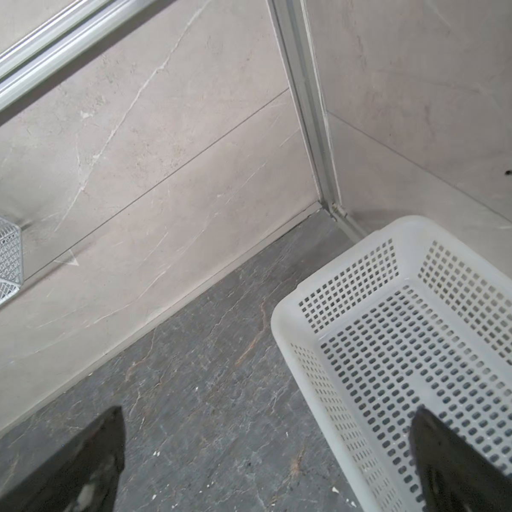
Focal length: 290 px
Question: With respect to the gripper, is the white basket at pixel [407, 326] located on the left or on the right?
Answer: For the white basket at pixel [407, 326], it's right.

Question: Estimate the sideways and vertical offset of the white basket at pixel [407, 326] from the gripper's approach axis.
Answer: Shift 20.8 cm to the right and 18.9 cm down.

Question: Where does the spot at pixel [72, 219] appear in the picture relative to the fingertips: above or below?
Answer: The spot at pixel [72, 219] appears above the fingertips in the picture.

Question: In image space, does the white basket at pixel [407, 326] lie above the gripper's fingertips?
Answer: Yes.

